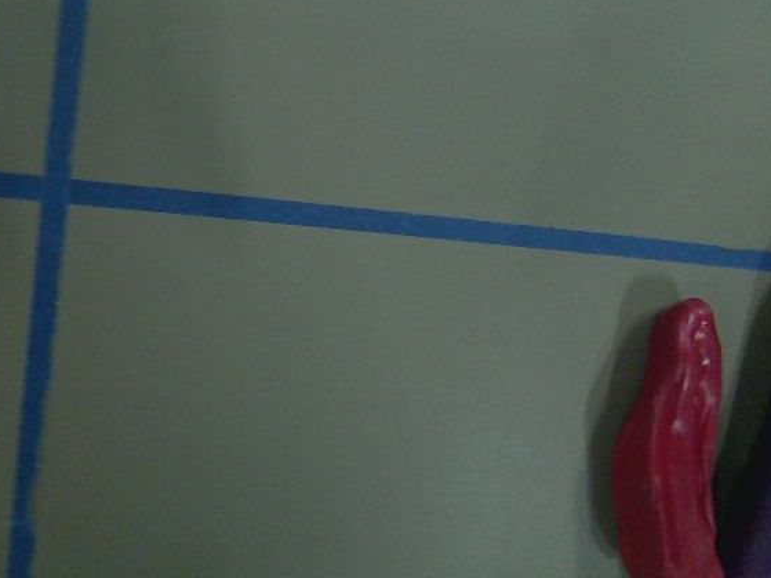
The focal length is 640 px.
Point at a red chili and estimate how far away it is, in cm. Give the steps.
Pixel: (665, 450)
Endpoints: (618, 439), (714, 438)
Size in pixels = sqrt((714 - 618)^2 + (439 - 438)^2) = 96 px
Actual size: about 4.2 cm
Depth = focal length * actual size / size in pixels = 640 * 4.2 / 96 = 28.0 cm
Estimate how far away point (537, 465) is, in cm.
28.4
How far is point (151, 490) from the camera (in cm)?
25.2
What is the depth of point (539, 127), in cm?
25.6
